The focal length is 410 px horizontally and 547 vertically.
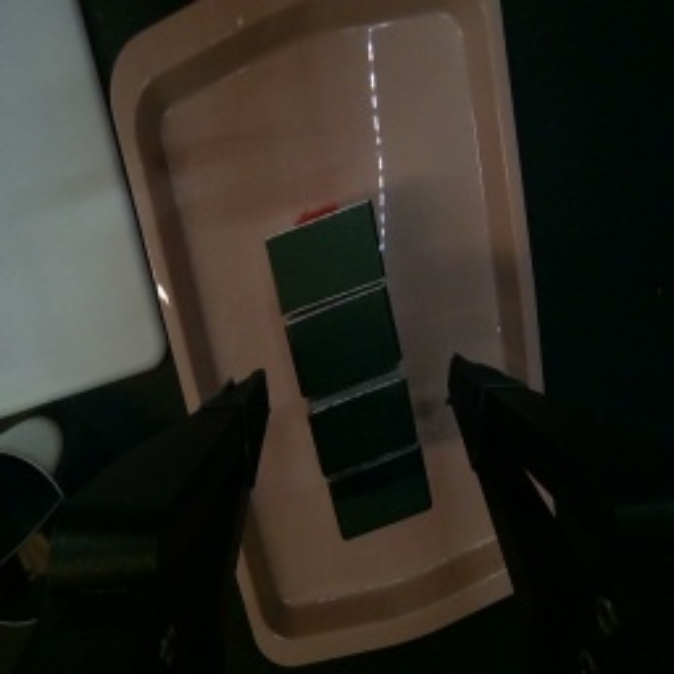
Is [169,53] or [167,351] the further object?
[167,351]

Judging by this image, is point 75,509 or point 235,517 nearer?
point 75,509

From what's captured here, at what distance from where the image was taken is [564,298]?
19.8 cm

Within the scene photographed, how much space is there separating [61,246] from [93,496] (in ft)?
0.443

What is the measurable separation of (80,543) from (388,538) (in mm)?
163

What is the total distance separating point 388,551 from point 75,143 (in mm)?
202

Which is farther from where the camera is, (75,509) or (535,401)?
(535,401)

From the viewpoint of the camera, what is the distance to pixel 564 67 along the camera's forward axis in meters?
0.182

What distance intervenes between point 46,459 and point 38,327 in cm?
4.5

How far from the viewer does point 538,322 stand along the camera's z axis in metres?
0.199

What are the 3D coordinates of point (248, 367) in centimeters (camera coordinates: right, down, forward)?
(-4.2, 1.0, 19.2)

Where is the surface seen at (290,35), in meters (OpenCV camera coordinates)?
(-0.020, -0.095, 0.171)

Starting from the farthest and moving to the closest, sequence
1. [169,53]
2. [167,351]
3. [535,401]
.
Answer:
[167,351]
[169,53]
[535,401]

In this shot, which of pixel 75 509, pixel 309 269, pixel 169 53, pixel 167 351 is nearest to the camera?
pixel 75 509

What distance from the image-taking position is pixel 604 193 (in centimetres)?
19.1

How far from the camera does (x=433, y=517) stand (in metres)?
0.210

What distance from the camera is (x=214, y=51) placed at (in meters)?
0.167

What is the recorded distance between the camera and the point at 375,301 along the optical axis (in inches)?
5.70

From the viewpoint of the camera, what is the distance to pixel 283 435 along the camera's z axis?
7.78 inches

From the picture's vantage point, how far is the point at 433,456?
20.5 centimetres

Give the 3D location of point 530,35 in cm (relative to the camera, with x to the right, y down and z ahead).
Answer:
(8.4, -9.9, 17.9)

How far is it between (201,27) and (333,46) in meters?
0.054

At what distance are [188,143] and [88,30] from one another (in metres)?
0.050
